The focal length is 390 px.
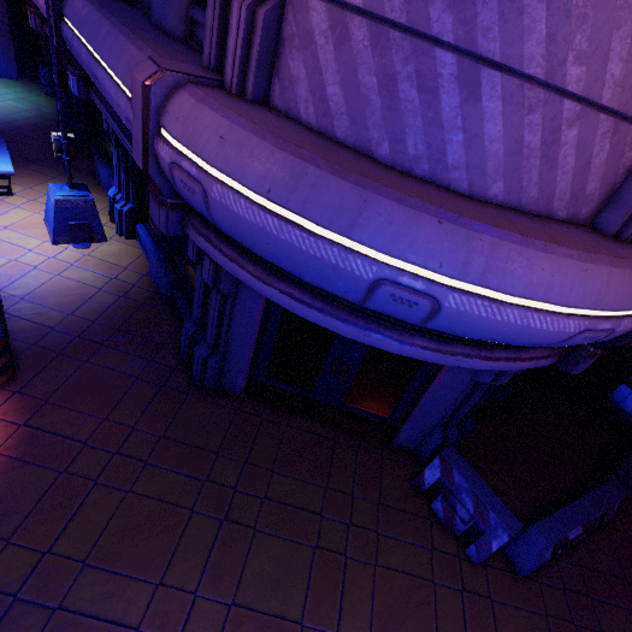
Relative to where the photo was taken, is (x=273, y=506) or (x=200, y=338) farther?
(x=200, y=338)

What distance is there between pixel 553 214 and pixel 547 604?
18.6 feet

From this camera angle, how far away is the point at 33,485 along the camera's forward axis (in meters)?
5.10

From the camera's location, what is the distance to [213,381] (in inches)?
264

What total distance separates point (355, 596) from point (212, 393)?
3.78m

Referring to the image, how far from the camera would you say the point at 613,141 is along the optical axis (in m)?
3.45

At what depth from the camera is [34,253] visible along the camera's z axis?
8.40 metres

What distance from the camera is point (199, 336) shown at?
6723 millimetres

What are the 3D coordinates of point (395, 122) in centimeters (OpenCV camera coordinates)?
(72, -174, 345)

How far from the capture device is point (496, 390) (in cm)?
810

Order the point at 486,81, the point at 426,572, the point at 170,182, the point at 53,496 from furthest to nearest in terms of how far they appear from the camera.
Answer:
the point at 426,572 → the point at 53,496 → the point at 170,182 → the point at 486,81

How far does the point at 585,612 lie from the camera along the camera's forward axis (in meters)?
5.54

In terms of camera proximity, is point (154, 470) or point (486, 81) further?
point (154, 470)

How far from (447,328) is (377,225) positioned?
1.24 m

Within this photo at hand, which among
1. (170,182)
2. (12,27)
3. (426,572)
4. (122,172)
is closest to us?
(170,182)

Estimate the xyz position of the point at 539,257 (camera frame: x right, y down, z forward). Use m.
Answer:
(1.91, -0.50, 3.16)

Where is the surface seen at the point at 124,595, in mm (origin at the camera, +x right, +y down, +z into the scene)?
(-2153, 3166, 4475)

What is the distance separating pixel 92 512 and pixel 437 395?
5015 mm

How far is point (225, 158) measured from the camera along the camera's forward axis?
3448 millimetres

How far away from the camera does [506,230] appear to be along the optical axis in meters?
3.16

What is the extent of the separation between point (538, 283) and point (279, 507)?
4.61 metres

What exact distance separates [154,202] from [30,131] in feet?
37.0
